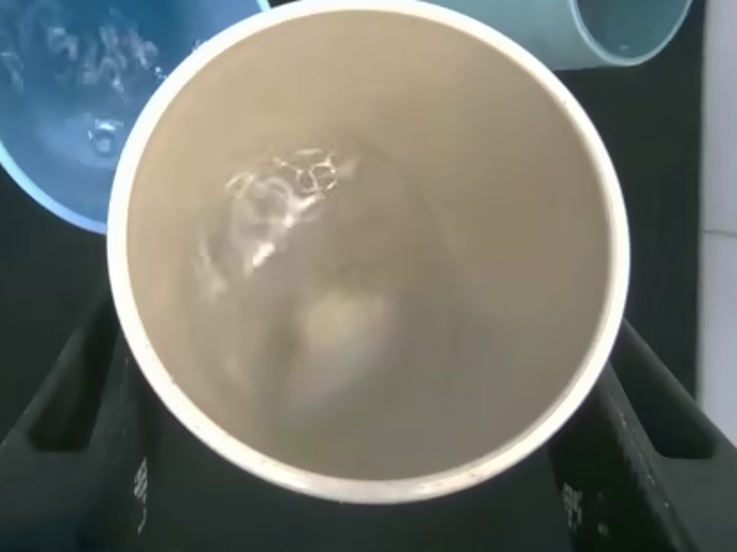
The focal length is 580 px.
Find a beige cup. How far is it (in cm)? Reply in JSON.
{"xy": [368, 239], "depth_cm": 12.6}
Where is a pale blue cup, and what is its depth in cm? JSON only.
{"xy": [81, 34], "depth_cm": 21.2}
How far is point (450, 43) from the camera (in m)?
0.089
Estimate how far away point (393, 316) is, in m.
0.127
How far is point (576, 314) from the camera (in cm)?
8.6
